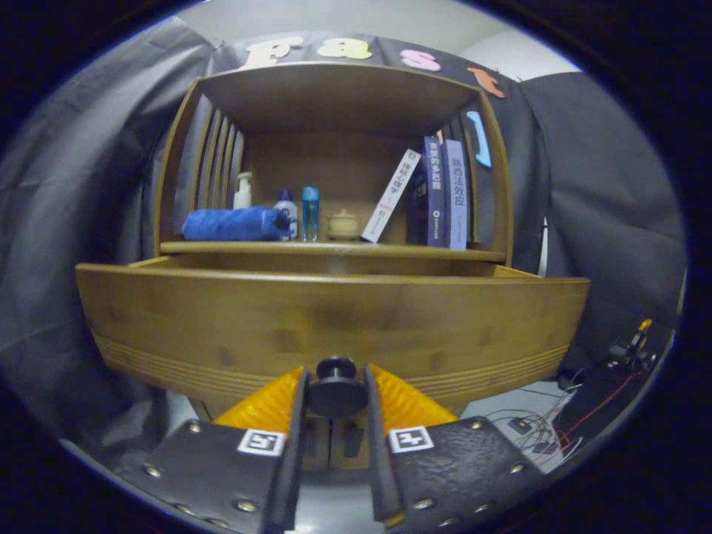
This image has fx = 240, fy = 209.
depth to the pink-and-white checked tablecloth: pink-and-white checked tablecloth not visible
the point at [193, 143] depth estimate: 57.5 cm
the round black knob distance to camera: 11.2 cm
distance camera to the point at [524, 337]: 16.8 cm
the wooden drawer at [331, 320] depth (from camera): 14.3 cm
